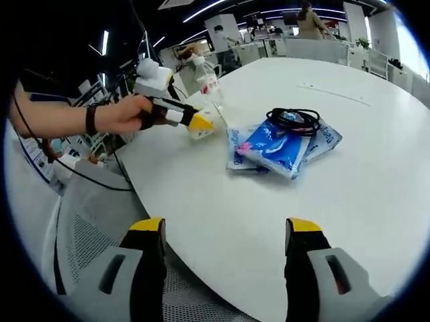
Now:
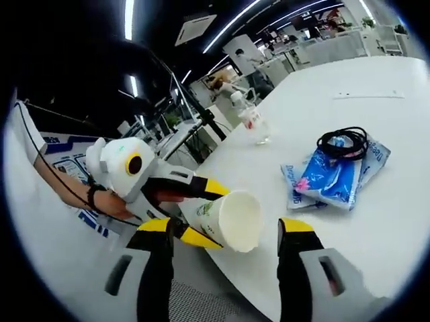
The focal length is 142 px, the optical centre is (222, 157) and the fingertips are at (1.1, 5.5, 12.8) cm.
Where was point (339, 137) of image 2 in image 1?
[291, 113]
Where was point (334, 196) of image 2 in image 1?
[277, 162]
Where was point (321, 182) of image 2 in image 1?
[264, 147]
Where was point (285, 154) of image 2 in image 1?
[234, 122]
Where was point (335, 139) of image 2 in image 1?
[286, 114]
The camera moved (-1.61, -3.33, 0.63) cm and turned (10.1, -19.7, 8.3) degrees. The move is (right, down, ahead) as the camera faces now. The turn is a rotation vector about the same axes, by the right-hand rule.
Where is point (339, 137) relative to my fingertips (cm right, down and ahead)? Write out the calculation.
In image 1: (291, 113)
Lens distortion: too large to triangulate
Depth by eye ≈ 19.4 cm
Right of the camera ≈ 21.7 cm
Down from the camera ≈ -3.7 cm
Offset = (right, down, depth) − fingertips = (21.7, -3.7, 19.4) − (1.1, 5.5, 12.8) = (20.6, -9.2, 6.6) cm
Between the fingers? no
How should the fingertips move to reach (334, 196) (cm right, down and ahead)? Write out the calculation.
In image 1: (277, 162)
Lens distortion: too large to triangulate
Depth by eye ≈ 14.8 cm
Right of the camera ≈ 15.9 cm
Down from the camera ≈ 5.6 cm
Offset = (right, down, depth) − fingertips = (15.9, 5.6, 14.8) − (1.1, 5.5, 12.8) = (14.8, 0.1, 2.0) cm
Between the fingers? no
